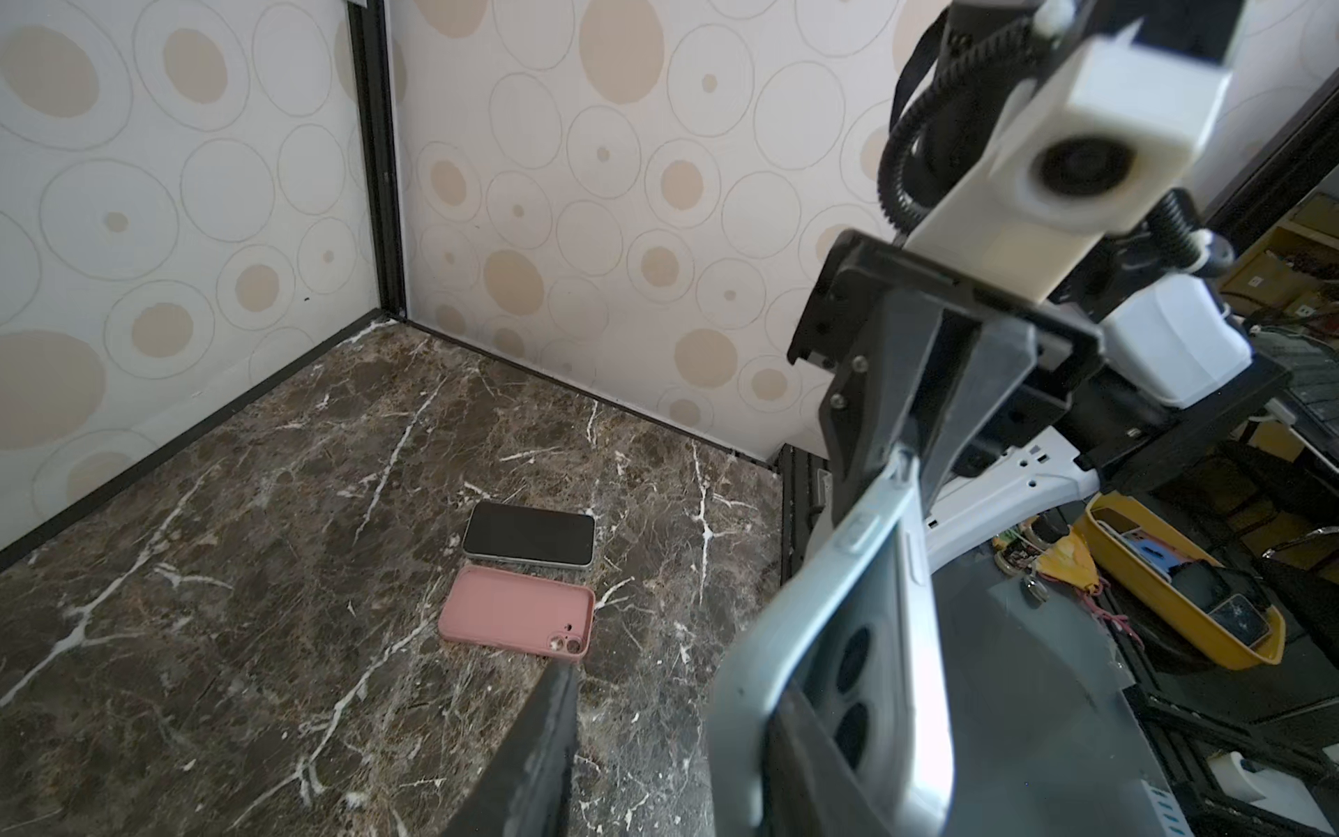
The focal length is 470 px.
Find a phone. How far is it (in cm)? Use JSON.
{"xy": [509, 533], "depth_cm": 54.8}
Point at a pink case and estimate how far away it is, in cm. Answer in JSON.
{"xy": [513, 612], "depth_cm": 48.8}
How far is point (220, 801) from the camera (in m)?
0.34
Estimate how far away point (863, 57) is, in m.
0.51
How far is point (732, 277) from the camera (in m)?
0.68
